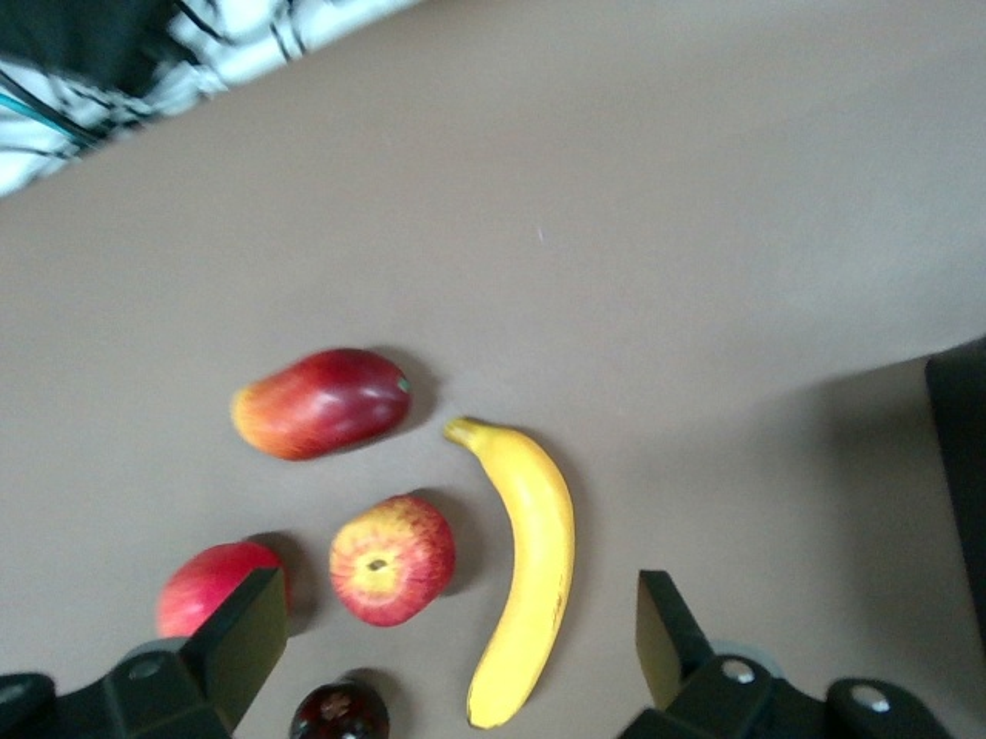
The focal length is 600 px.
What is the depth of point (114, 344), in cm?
45.6
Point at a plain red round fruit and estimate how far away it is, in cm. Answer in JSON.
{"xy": [210, 576], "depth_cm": 36.8}
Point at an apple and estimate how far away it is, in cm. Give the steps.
Pixel: (392, 558)
Endpoints: (338, 597), (447, 524)
Size in the image = sqrt((447 - 338)^2 + (597 - 524)^2) = 131 px
Actual size ≈ 7.5 cm
Depth = focal length * actual size / size in the image = 600 * 7.5 / 131 = 34.4 cm
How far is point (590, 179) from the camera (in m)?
0.377
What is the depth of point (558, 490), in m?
0.349
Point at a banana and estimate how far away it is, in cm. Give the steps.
Pixel: (532, 488)
Endpoints: (504, 426), (527, 698)
Size in the image = sqrt((527 - 504)^2 + (698 - 426)^2) = 273 px
Actual size ≈ 16.4 cm
Depth = focal length * actual size / size in the image = 600 * 16.4 / 273 = 36.0 cm
